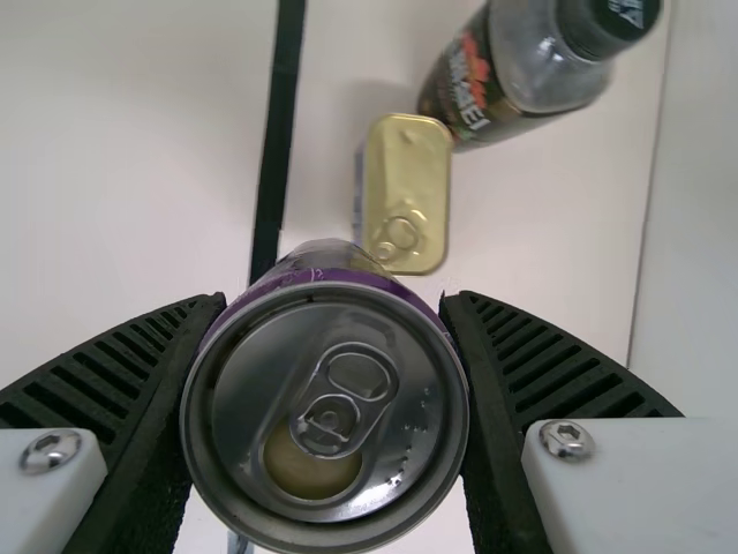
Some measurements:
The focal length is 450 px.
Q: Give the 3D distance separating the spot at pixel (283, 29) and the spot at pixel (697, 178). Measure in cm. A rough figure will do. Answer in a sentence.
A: In the real scene, the spot at pixel (283, 29) and the spot at pixel (697, 178) are separated by 33 centimetres, point to point.
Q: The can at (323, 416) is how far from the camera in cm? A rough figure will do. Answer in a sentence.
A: Along the camera's viewing axis, the can at (323, 416) is 9 centimetres out.
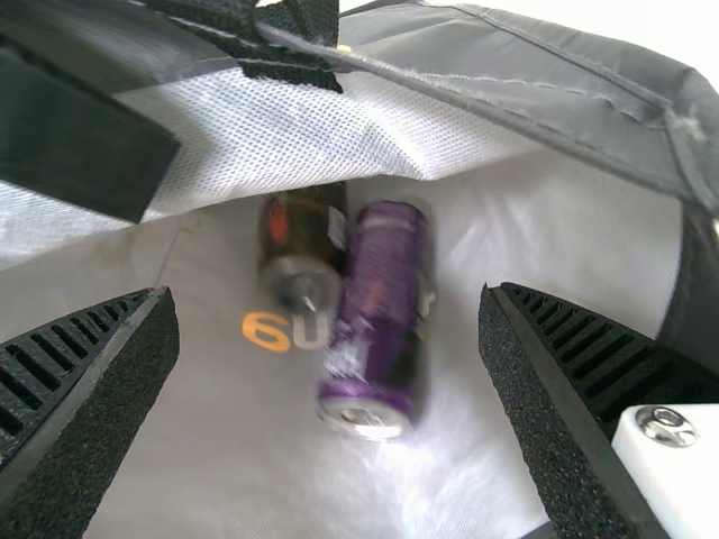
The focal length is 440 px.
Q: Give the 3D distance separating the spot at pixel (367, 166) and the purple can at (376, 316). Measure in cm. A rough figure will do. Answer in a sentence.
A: In the real scene, the spot at pixel (367, 166) and the purple can at (376, 316) are separated by 14 centimetres, point to point.
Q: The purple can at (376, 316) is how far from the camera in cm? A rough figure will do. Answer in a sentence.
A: Along the camera's viewing axis, the purple can at (376, 316) is 26 centimetres out.
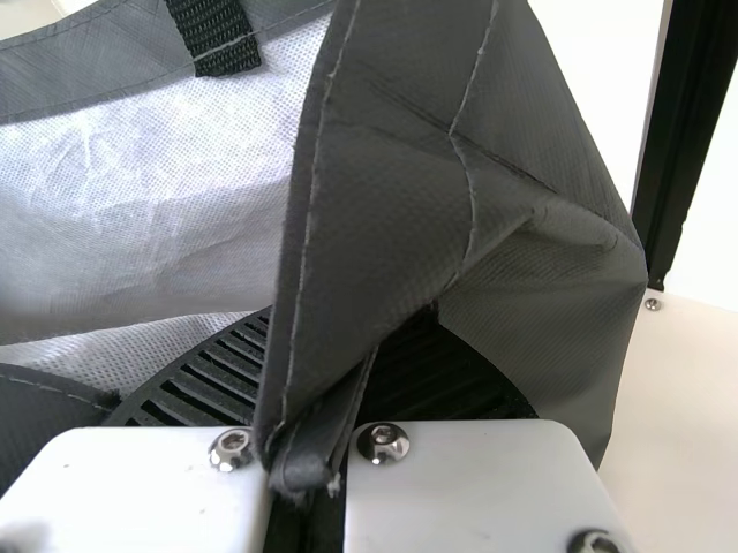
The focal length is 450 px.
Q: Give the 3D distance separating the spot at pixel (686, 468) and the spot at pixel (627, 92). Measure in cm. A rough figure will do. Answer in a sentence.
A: In the real scene, the spot at pixel (686, 468) and the spot at pixel (627, 92) are separated by 28 centimetres, point to point.
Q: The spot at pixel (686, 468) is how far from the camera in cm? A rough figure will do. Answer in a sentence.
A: Along the camera's viewing axis, the spot at pixel (686, 468) is 34 centimetres out.
